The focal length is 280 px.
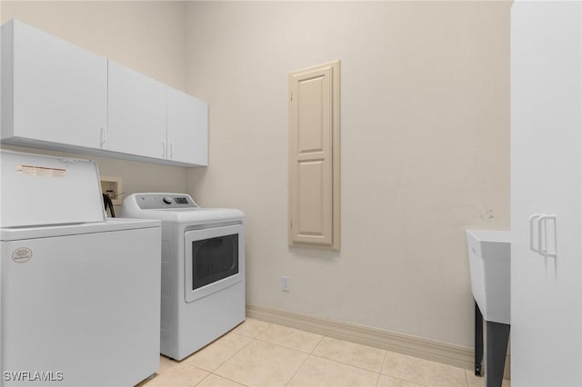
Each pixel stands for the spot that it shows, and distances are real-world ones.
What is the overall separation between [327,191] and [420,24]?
49.0 inches

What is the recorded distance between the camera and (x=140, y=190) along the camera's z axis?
234 cm

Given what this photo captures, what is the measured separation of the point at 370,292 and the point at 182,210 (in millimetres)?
1492

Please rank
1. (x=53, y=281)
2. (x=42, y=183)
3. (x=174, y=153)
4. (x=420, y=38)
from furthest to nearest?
(x=174, y=153)
(x=420, y=38)
(x=42, y=183)
(x=53, y=281)

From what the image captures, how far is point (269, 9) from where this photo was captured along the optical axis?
2.34 metres

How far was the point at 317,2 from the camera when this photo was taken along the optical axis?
214cm

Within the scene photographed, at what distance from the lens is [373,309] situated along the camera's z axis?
196 cm

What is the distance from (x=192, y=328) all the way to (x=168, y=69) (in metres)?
2.21

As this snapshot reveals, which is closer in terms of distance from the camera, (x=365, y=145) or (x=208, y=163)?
(x=365, y=145)

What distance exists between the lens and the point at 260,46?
2389mm

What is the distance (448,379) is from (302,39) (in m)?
2.49

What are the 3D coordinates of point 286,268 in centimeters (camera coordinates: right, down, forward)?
(-3, 61, 227)

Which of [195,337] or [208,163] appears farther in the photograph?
[208,163]

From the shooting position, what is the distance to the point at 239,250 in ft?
7.41

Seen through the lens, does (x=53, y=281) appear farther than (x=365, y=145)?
No

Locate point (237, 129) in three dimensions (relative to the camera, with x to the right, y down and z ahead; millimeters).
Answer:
(-473, -570, 2494)

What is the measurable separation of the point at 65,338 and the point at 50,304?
17 centimetres

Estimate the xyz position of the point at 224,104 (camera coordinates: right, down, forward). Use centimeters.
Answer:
(-61, -82, 257)

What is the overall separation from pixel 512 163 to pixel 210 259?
182 cm

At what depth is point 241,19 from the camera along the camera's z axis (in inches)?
97.6

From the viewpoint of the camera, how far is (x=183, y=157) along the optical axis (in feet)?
7.76

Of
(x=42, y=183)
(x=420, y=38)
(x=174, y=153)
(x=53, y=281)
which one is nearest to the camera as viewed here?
(x=53, y=281)

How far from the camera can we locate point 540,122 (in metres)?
0.91
